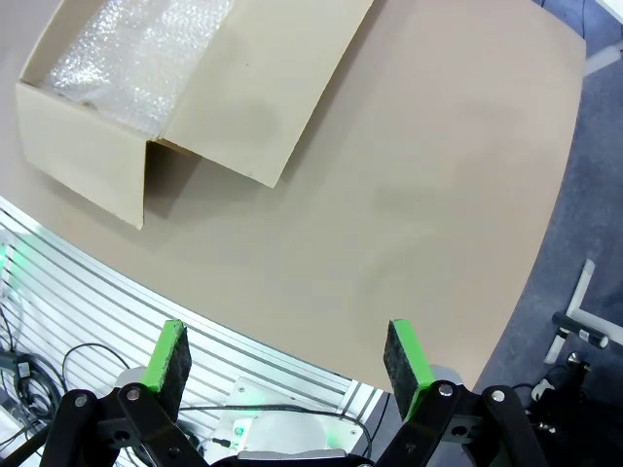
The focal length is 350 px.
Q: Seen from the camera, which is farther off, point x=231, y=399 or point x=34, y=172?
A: point x=231, y=399
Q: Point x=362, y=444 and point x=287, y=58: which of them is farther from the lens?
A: point x=362, y=444
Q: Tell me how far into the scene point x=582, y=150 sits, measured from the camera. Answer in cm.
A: 120
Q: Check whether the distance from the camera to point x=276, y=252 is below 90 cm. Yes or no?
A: yes
